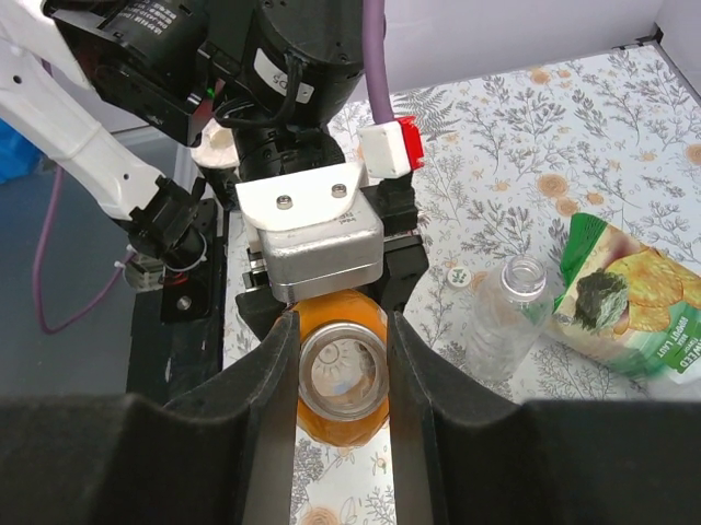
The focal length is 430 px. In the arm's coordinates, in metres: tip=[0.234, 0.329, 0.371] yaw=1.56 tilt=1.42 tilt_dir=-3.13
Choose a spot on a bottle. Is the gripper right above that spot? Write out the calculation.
Bottle: at (512, 306)
Going straight down, the gripper lands at: (350, 332)
Offset right in the picture: about 0.100 m
Offset up in the picture: about 0.083 m
Picture right, in the arm's axes = (cos(yaw), sin(yaw)) = (cos(1.56), sin(1.56)) = (0.011, 1.000)
Picture up, in the arm's axes = (-sin(yaw), cos(yaw)) = (-1.000, 0.011)
Move = offset right * picture right + offset up * picture up = 0.100 * (0.011, 1.000) + 0.083 * (-1.000, 0.011) = (-0.082, 0.101) m
New position = tip + move = (0.234, 0.329) + (-0.082, 0.101) = (0.152, 0.430) m
Length of the move = sqrt((-0.082)^2 + 0.101^2) = 0.130 m
Lined up (within 0.02 m)? 0.130 >= 0.02, so no
